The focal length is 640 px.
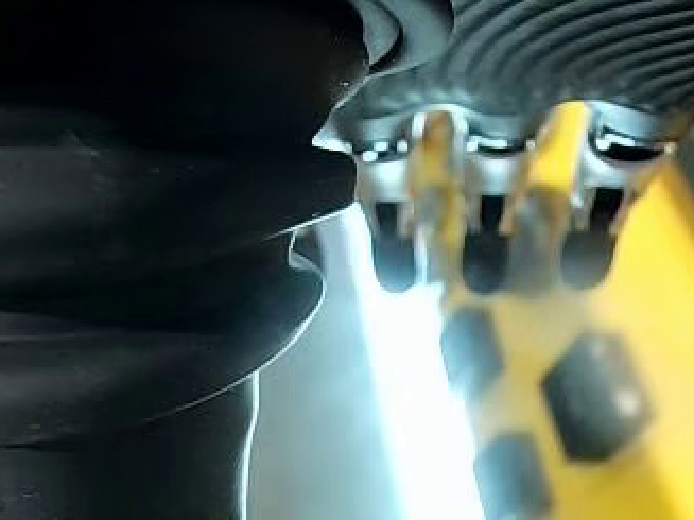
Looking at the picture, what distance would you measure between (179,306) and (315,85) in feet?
0.08

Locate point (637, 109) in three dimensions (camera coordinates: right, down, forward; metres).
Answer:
(0.049, -0.025, 0.111)

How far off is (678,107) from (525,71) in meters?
0.03

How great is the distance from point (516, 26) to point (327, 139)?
0.159 ft

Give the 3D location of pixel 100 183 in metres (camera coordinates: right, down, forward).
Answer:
(-0.019, -0.006, 0.052)

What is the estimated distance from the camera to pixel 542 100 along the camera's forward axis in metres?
0.11

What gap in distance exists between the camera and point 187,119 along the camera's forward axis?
55mm

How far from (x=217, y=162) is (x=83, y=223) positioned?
0.47 inches

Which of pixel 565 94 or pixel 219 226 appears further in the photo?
pixel 565 94

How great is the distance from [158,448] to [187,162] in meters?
0.03

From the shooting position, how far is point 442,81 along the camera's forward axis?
105mm

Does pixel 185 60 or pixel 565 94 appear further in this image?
pixel 565 94

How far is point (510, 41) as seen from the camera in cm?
9.5

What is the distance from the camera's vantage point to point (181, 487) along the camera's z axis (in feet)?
0.23

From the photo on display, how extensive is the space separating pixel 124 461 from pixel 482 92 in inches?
3.05

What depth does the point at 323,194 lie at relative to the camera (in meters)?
0.07

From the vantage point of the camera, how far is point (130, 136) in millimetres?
53

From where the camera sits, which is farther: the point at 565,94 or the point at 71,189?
the point at 565,94

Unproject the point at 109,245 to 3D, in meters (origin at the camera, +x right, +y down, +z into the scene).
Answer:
(-0.019, -0.001, 0.054)

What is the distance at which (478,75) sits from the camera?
4.07 inches

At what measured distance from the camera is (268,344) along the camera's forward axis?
6.8cm
